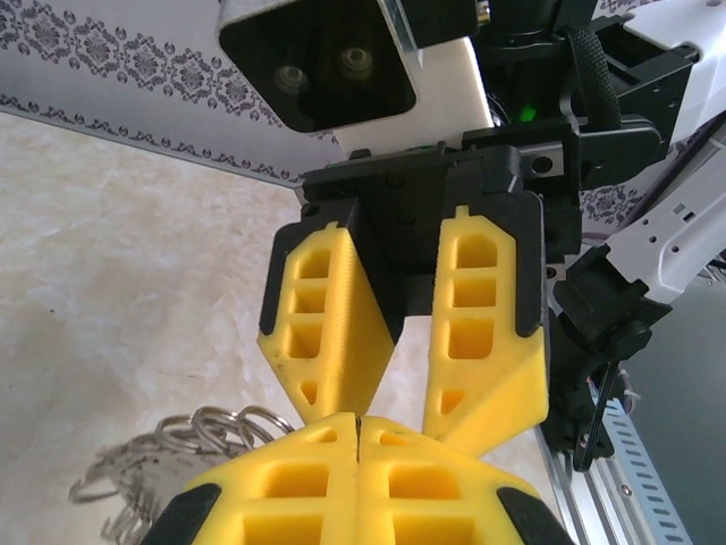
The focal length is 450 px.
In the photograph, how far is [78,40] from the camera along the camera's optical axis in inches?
22.33

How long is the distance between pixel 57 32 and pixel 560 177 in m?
0.672

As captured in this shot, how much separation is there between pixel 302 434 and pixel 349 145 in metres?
0.107

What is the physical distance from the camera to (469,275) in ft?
0.364

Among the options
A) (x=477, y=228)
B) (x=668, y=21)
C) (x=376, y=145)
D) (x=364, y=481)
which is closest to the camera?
(x=364, y=481)

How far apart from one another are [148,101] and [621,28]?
58.9 centimetres

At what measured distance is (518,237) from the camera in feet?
0.363

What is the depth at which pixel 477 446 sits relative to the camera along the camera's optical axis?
103mm

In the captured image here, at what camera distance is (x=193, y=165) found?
57.5 centimetres

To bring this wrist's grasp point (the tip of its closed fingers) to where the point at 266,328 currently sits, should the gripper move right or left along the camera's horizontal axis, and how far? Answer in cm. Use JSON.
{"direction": "left", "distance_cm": 2.7}

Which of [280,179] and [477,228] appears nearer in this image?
[477,228]

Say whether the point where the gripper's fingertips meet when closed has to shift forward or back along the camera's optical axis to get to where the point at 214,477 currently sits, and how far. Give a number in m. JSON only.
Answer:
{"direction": "back", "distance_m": 0.027}

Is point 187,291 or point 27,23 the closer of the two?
point 187,291

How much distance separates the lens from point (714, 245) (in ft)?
1.162

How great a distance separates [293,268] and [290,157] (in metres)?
0.573

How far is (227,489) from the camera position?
6.4cm

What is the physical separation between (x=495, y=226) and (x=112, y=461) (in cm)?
30.6

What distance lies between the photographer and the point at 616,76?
8.28 inches

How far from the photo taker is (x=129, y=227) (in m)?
0.461

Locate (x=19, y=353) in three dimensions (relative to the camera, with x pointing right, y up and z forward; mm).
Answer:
(-253, -58, 332)

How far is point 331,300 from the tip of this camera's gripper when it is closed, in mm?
43

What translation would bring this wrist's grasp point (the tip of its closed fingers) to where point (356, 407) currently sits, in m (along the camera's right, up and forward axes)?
(0.000, -0.004, 0.035)

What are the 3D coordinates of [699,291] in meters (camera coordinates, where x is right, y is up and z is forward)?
(0.582, -0.025, 0.747)

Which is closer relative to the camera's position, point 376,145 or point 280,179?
point 376,145

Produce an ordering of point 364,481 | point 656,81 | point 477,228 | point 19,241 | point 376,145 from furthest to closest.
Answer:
point 19,241 > point 656,81 > point 376,145 > point 477,228 > point 364,481

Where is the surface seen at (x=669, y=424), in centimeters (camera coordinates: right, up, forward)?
(34.9, -16.4, 49.0)

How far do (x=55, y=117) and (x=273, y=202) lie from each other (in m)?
0.359
